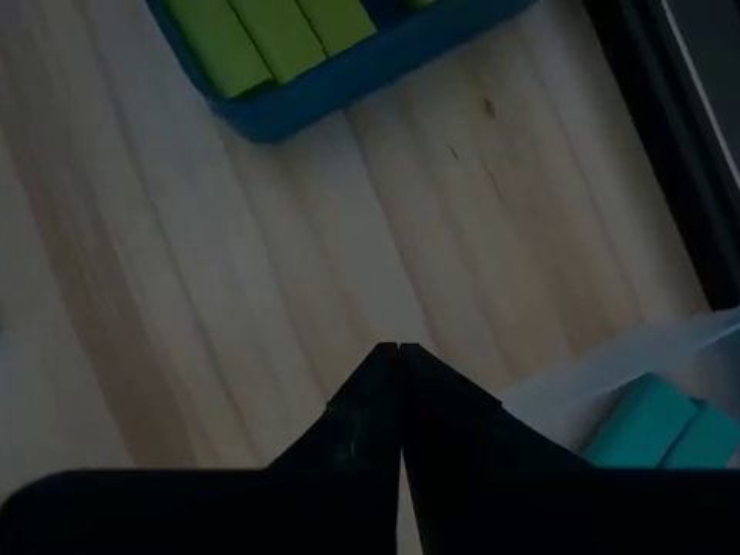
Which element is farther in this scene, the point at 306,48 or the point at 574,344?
the point at 574,344

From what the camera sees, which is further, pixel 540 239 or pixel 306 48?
pixel 540 239

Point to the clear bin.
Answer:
[654,363]

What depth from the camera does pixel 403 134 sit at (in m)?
0.23

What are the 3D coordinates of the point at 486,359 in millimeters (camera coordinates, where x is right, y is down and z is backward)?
(53, 38, -231)

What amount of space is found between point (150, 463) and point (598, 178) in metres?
0.24

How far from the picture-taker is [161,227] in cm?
21.8

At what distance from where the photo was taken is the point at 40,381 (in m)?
0.21

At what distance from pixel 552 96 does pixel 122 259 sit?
0.21 m

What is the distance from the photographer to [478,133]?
0.778 feet

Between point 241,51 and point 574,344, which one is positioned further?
point 574,344

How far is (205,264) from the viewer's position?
8.64 inches

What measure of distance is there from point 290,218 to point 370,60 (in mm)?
76

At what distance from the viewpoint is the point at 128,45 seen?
22.1 cm

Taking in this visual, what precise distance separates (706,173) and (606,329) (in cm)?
8.2

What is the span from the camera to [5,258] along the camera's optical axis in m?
0.21

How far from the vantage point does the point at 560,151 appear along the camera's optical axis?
24.1cm

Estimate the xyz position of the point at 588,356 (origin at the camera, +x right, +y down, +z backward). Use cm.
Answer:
(10.0, 3.7, -23.5)
